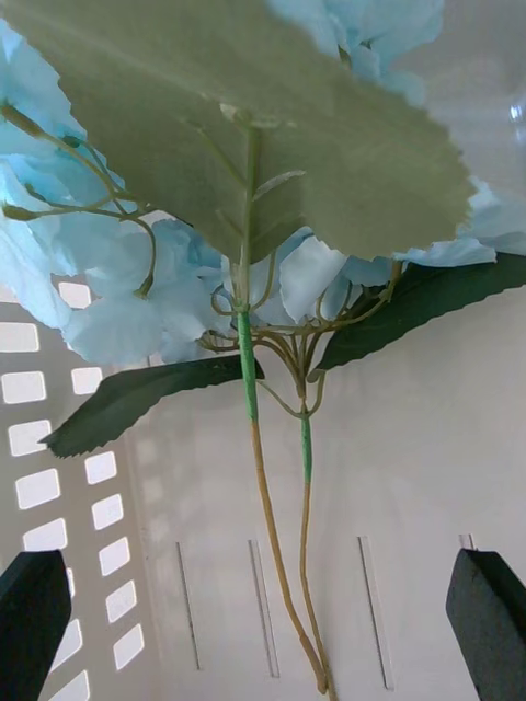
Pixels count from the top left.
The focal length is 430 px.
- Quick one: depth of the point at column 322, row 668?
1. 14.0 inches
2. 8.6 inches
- 2
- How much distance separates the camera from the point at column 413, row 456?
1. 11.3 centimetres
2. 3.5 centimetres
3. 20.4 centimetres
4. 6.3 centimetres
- 3
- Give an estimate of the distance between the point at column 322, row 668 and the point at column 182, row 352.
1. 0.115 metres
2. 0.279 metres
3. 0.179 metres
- 3
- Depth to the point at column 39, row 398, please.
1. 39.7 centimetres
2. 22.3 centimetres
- 2
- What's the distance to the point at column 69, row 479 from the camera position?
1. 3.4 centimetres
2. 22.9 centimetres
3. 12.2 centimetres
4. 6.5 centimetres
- 2
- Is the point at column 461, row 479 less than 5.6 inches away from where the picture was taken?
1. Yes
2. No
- 2
